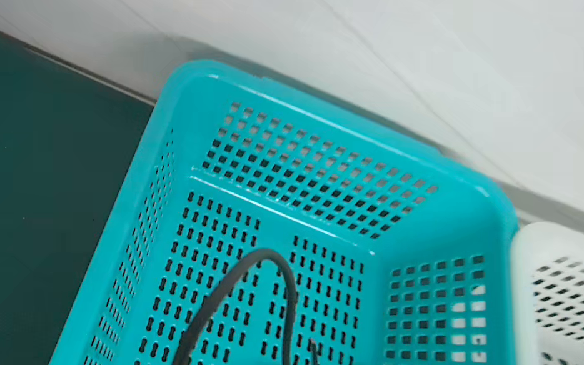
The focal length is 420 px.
Prompt: Estimate the camera's range to point (53, 32).
(a) 0.682 m
(b) 0.344 m
Response: (b)

Prompt: What depth would a depth sensor at the camera report for point (437, 312)?
(a) 0.238 m
(b) 0.353 m
Response: (b)

Prompt: Can you tell how far point (199, 137) is from the camera?
(a) 0.537 m
(b) 0.129 m
(c) 0.207 m
(d) 0.333 m
Response: (d)

Prompt: Would you say point (244, 334) lies more than 0.5 m from where the camera is?
(a) No
(b) Yes
Response: (a)

Prompt: Say the depth of point (540, 104).
(a) 0.334 m
(b) 0.201 m
Response: (a)

Prompt: Roughly how far is point (244, 334) from point (540, 104) in the actual scene?
(a) 0.168 m
(b) 0.250 m
Response: (b)

Prompt: Is point (104, 40) more distant from the camera than 0.1 m?
(a) Yes
(b) No
Response: (a)

Prompt: Quick one: depth of point (563, 164)?
(a) 0.378 m
(b) 0.248 m
Response: (a)

